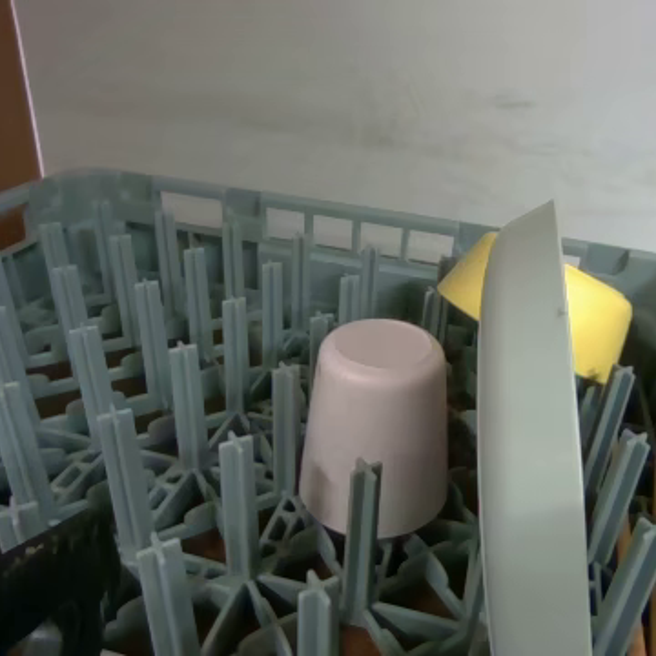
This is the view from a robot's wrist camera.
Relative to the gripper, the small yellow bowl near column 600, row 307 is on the right.
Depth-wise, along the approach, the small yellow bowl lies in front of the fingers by 9 inches.
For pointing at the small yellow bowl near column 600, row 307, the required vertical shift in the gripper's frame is down.
